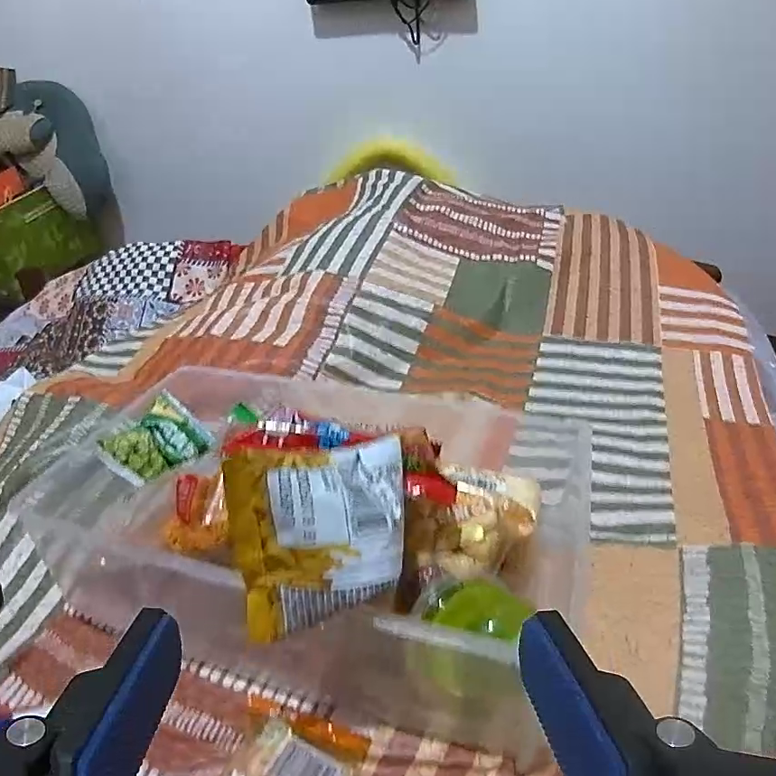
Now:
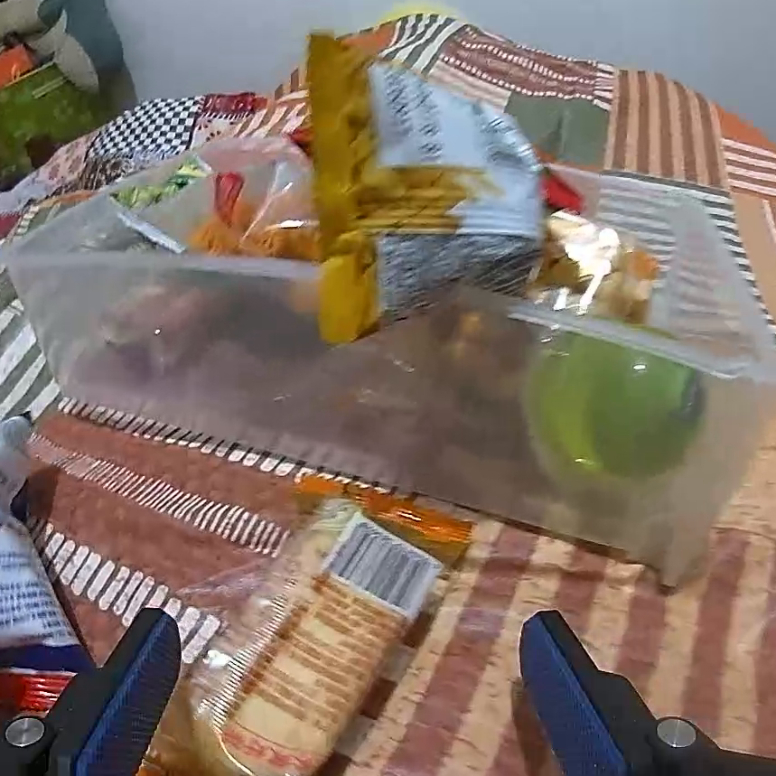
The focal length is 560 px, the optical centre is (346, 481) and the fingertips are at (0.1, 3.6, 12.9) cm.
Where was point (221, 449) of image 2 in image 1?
[193, 665]
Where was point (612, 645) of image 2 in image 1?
out of view
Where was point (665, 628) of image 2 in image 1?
out of view
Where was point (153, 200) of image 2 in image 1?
[131, 450]
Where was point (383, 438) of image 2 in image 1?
[310, 666]
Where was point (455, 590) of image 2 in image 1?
out of view
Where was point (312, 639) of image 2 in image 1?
out of view
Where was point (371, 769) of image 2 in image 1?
out of view
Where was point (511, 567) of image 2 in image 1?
[401, 761]
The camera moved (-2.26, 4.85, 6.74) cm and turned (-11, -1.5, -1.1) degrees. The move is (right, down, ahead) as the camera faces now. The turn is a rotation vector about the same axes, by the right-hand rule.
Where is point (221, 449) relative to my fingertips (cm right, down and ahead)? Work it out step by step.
In image 1: (193, 665)
Lens distortion: too large to triangulate
Estimated depth ≈ 19.5 cm
Right of the camera = (x − centre x) × depth / focal length = (221 − 346) × 19.5 / 560 = -4.4 cm
Down from the camera = (y − centre y) × depth / focal length = (449 − 481) × 19.5 / 560 = -1.1 cm
Offset = (right, down, depth) − fingertips = (-4.4, -1.1, 19.5) − (0.1, 3.6, 12.9) = (-4.5, -4.7, 6.6) cm
If I closed now, would that point be between the fingertips? no
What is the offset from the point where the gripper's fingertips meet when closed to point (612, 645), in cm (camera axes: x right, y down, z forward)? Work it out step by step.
In image 1: out of view, so can't triangulate
Estimated depth ≈ 14.2 cm
Right of the camera ≈ 7.6 cm
Down from the camera ≈ 4.7 cm
Offset = (right, down, depth) − fingertips = (7.6, 4.7, 14.2) − (0.1, 3.6, 12.9) = (7.5, 1.1, 1.3) cm
If I closed now, would that point be between the fingertips? no
